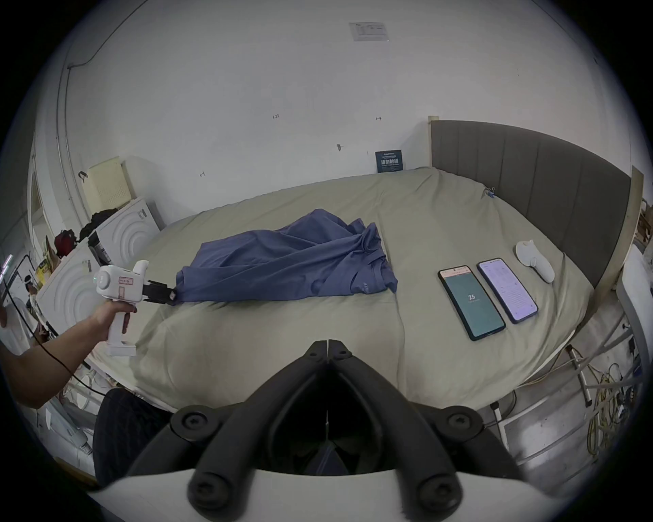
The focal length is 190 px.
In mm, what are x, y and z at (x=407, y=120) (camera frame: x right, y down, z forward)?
(511, -889, 932)

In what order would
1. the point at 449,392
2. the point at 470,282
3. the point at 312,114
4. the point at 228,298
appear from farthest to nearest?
the point at 312,114 > the point at 228,298 > the point at 470,282 > the point at 449,392

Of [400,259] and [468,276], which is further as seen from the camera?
[400,259]

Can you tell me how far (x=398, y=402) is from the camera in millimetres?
53

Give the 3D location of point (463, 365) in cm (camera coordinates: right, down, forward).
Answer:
(20.3, 15.4, 21.2)

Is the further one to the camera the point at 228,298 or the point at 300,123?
the point at 300,123

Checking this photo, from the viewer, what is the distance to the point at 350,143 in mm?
1055

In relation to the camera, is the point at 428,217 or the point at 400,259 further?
the point at 428,217

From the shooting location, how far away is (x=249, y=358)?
28.9cm

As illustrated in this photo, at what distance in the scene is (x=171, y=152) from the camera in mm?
998

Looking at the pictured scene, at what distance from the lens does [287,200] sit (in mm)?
882

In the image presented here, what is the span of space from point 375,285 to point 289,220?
44.6 centimetres

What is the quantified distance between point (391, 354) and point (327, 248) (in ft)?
0.780

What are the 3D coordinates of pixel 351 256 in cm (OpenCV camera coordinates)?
(5.2, -0.9, 39.4)

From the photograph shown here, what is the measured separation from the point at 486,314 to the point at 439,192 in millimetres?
543

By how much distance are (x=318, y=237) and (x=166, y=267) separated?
65.7 centimetres

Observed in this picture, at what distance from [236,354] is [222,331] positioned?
0.235ft

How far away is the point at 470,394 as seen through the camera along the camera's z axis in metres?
0.176

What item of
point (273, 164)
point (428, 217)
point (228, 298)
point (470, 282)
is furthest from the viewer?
point (273, 164)

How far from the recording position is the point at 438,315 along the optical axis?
0.949 feet

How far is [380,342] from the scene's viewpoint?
0.279 m

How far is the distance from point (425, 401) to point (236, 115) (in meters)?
1.505

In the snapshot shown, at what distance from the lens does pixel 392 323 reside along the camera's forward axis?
29.9 centimetres
